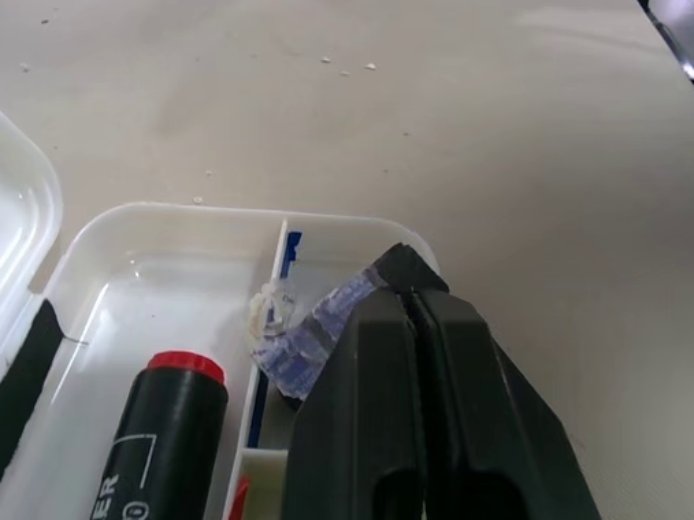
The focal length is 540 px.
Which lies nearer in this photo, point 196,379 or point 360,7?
point 196,379

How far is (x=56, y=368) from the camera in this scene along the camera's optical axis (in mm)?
129

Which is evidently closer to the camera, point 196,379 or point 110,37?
point 196,379

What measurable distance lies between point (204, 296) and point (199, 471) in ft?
0.16

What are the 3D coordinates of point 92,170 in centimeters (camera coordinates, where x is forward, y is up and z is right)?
(16.7, 2.7, -7.8)

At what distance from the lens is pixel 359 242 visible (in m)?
0.15

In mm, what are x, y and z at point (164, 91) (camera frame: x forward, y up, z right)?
(201, 62, -67)

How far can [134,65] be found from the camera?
0.694 feet

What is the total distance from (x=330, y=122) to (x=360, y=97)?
2.0cm

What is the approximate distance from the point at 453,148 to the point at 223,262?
0.296 ft

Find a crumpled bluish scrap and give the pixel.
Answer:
(308,338)

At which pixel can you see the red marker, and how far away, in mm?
(158, 475), 101 mm

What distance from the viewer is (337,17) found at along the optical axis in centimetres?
24.7

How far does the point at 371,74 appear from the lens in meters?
0.22

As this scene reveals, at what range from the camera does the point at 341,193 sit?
0.17m

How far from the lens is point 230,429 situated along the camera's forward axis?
12.1cm

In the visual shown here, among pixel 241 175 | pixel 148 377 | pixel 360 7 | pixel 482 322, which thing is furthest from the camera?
pixel 360 7

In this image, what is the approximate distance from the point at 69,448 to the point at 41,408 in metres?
0.01

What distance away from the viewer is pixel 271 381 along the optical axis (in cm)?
12.3
